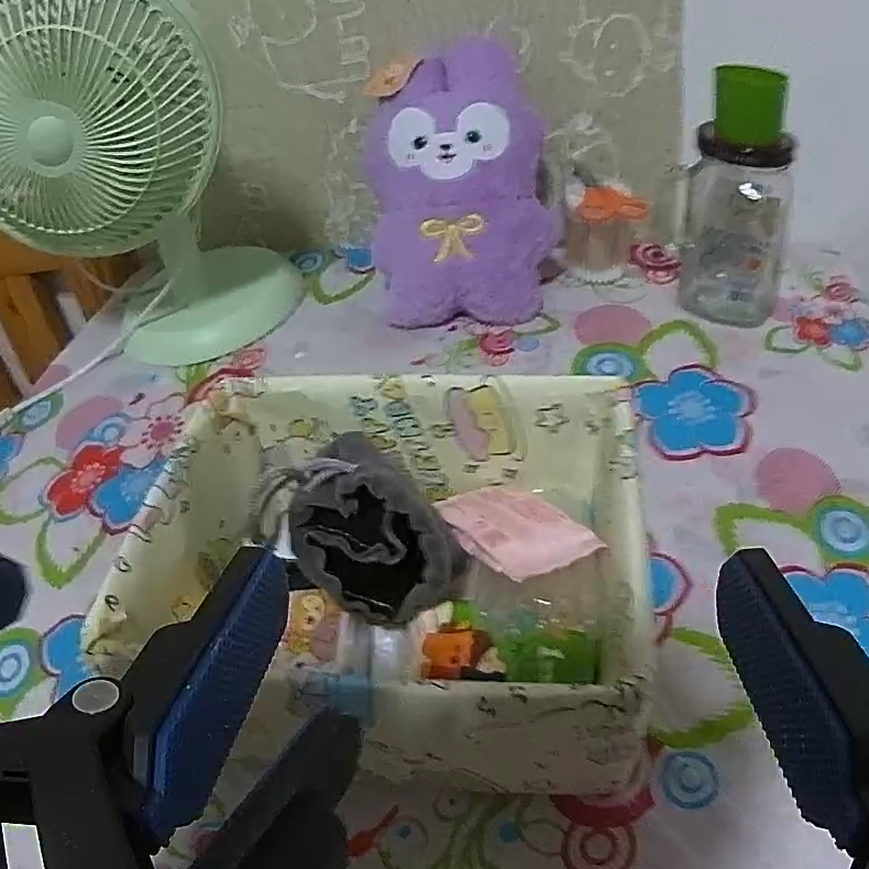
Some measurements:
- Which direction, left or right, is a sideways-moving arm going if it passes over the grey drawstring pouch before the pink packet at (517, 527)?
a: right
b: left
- a
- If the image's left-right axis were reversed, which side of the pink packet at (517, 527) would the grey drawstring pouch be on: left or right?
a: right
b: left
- a
